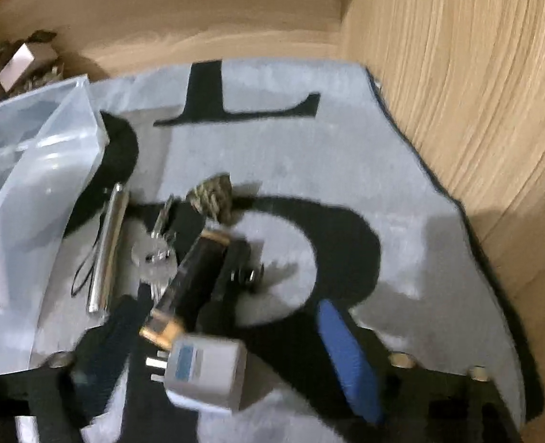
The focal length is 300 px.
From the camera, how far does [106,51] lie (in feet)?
1.104

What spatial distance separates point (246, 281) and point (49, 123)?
0.176 m

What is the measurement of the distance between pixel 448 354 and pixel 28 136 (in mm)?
407

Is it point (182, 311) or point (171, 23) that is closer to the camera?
point (182, 311)

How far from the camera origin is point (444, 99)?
19.1 cm

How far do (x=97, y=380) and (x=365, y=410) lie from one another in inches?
2.98

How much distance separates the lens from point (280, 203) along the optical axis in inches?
8.24

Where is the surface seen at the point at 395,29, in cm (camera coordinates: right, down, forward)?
(13.0, -18.8, 23.1)

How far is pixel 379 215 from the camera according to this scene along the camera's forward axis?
202 mm

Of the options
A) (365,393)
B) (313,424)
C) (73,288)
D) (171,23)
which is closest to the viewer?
(365,393)

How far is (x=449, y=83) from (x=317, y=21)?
25.8cm

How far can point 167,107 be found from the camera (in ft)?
0.947

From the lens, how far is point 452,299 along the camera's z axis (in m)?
0.156

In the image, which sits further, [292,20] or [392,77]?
[292,20]

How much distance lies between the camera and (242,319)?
15.6 cm

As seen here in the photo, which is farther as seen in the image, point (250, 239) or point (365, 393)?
point (250, 239)

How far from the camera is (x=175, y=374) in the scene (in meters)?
0.102

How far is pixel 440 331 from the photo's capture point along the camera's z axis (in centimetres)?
14.6

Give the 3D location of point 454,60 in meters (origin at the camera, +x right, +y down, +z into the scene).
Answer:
(0.141, -0.118, 0.165)

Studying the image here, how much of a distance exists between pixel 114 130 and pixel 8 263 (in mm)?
191

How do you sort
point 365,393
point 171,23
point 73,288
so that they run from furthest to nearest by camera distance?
point 171,23, point 73,288, point 365,393

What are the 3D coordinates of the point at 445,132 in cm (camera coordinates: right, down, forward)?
(14.1, -7.0, 20.0)

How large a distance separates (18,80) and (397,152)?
48.1 centimetres
